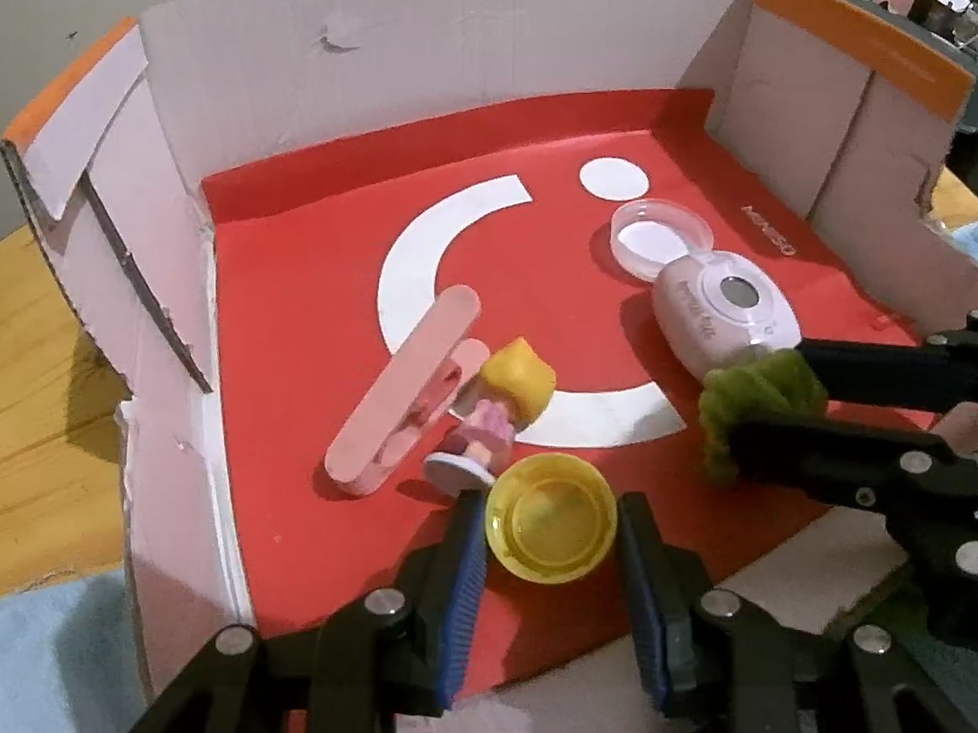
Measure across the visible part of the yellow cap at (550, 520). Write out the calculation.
True span ≈ 3.0 cm
Edge pixels: (550, 453), (550, 583)
Span in pixels = 583 − 453 = 130 px
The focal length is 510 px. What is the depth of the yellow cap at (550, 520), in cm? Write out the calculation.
Depth = focal length × true span / span in pixels = 510 × 3.0 / 130 = 11.8 cm
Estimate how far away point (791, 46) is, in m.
0.19
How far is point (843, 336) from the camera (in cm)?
18.0
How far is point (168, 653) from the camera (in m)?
0.07
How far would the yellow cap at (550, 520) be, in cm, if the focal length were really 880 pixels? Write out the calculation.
Depth = focal length × true span / span in pixels = 880 × 3.0 / 130 = 20.3 cm
